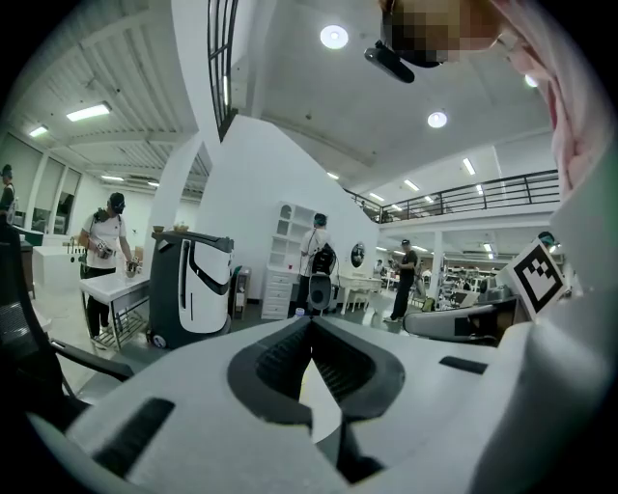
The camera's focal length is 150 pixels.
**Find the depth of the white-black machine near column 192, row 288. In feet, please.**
3.1 feet

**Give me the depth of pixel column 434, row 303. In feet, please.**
9.9 feet

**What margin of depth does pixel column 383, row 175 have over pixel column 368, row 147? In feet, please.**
3.6 feet

